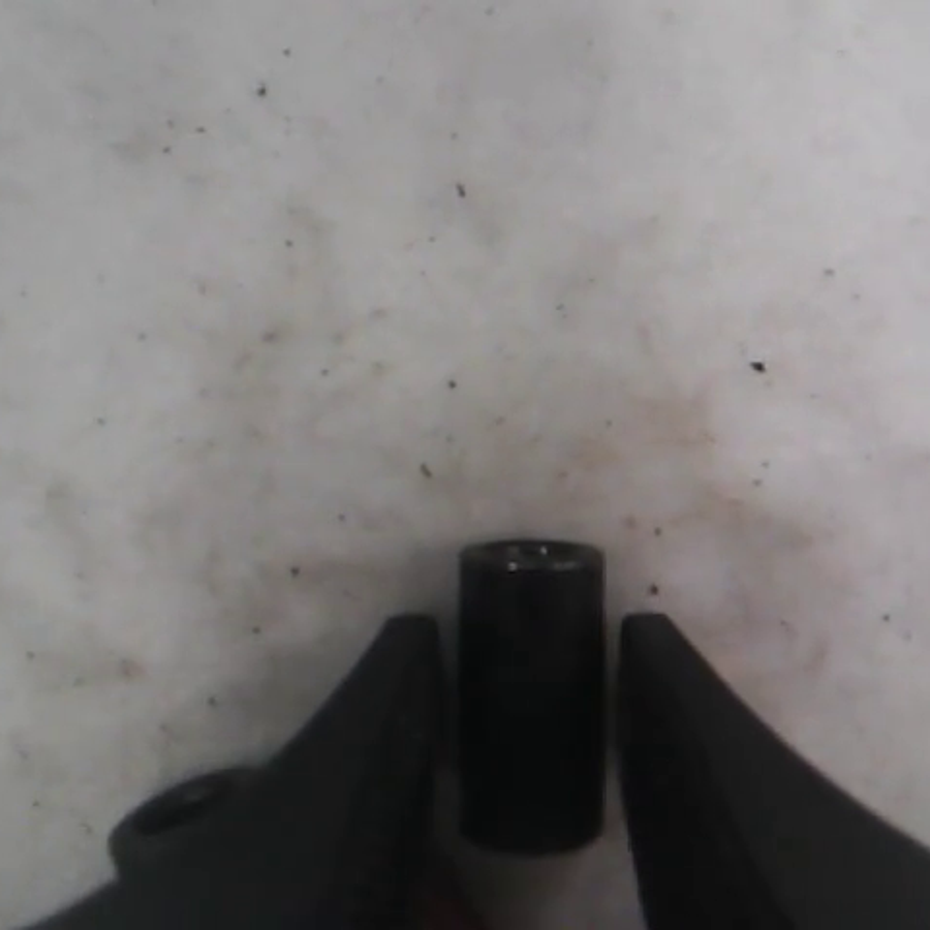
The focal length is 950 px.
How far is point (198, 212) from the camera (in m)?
0.11
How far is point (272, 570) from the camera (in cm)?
11.7
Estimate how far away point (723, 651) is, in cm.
12.2
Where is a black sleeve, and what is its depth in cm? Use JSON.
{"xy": [529, 690], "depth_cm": 10.3}
